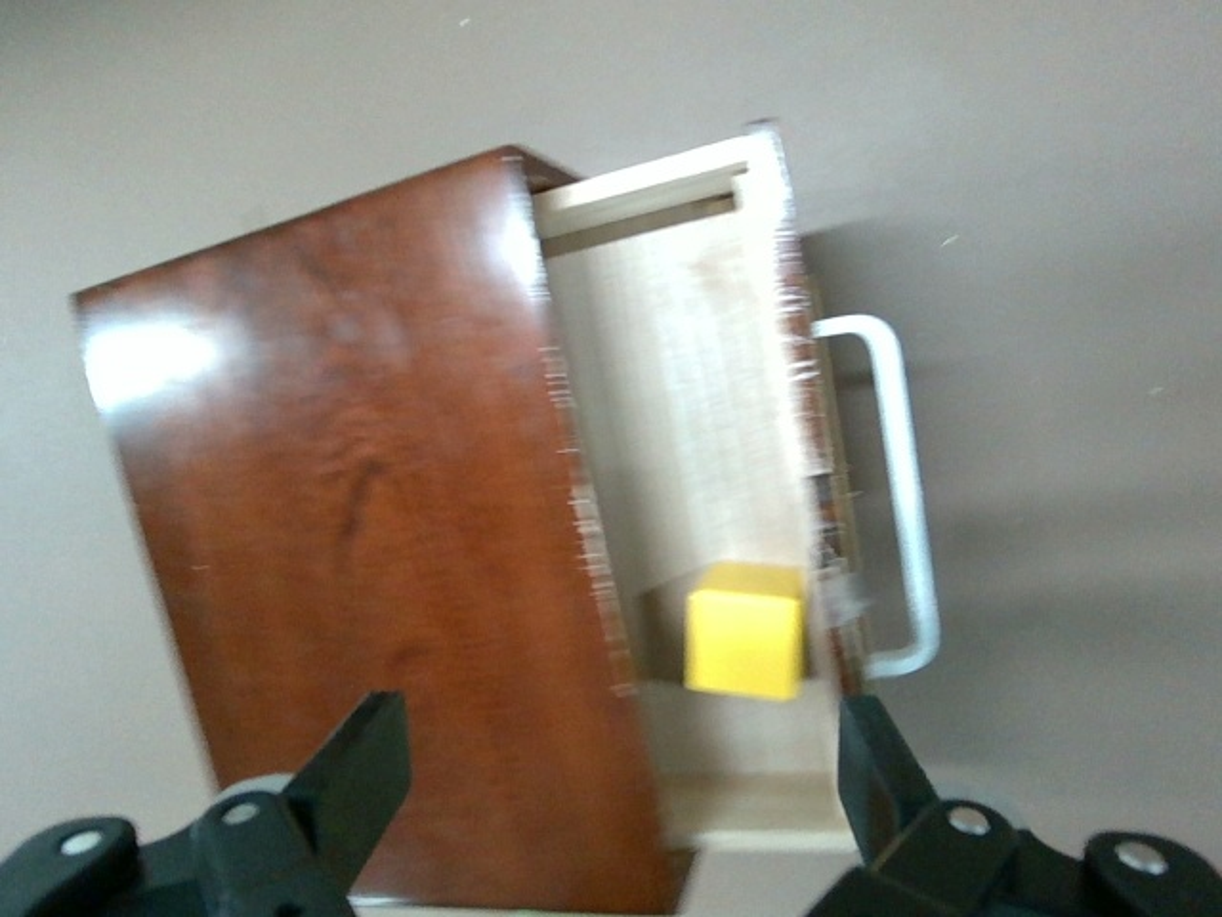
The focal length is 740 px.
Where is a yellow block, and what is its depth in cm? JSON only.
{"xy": [745, 610], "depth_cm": 33.2}
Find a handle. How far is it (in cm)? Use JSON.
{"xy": [888, 663], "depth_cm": 35.7}
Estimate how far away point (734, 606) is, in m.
0.334
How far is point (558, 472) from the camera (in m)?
0.310
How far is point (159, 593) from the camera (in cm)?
39.8
